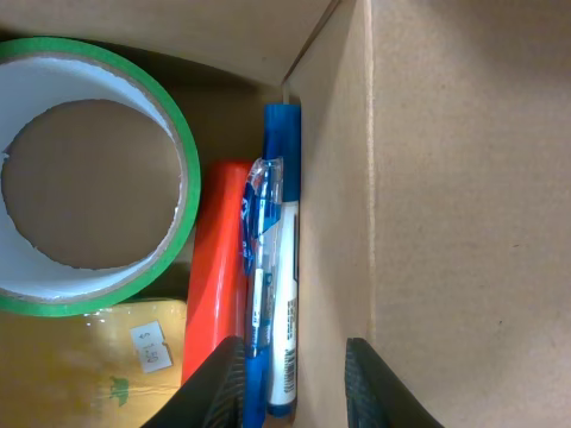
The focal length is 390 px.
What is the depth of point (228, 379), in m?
0.077
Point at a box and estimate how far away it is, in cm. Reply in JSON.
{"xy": [491, 231], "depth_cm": 10.4}
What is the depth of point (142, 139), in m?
0.175
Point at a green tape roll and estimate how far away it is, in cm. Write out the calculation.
Position in the image: (60, 58)
Edge pixels: (59, 38), (59, 315)
Span in the image = 315 - 38 = 277 px
Actual span: about 8.9 cm
Depth = focal length * actual span / span in the image = 390 * 8.9 / 277 = 12.5 cm
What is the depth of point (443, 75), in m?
0.098
